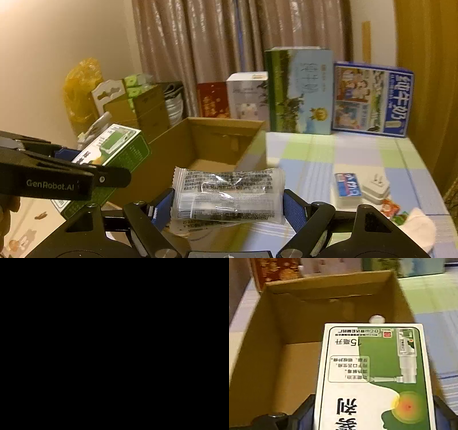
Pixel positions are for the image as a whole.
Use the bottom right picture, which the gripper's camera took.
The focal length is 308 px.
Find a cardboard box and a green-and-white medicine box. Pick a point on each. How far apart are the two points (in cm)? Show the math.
Cardboard box: pixel (334, 309), depth ≈ 51.4 cm
Green-and-white medicine box: pixel (375, 403), depth ≈ 11.7 cm
Difference across the image ≈ 9.1 cm
Depth difference = 51.4 - 11.7 = 39.7 cm
Straight-line distance = sqrt(difference across the image^2 + depth difference^2) = sqrt(9.1^2 + 39.7^2) = 40.7 cm
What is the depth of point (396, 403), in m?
0.12
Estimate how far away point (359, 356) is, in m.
0.13
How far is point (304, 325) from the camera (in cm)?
52.8
